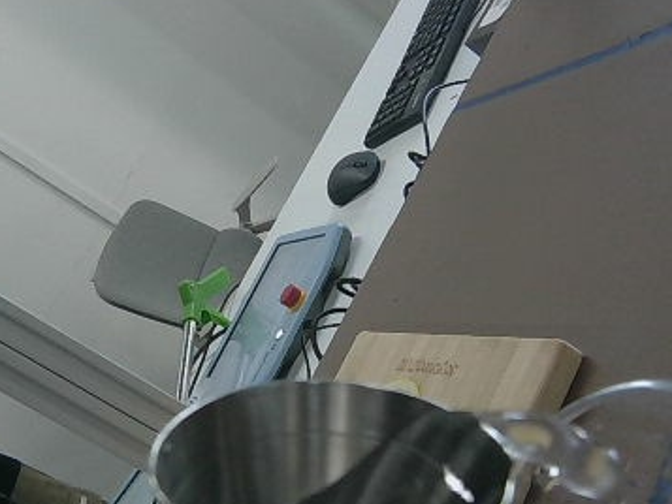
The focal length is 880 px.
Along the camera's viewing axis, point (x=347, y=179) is 125.1 cm out.
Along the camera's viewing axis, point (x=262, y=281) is 128.1 cm out.
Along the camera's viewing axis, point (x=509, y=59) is 81.3 cm out.
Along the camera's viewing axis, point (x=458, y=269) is 66.5 cm out.
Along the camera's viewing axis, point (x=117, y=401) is 65.9 cm out.
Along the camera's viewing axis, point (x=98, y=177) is 260.0 cm out.
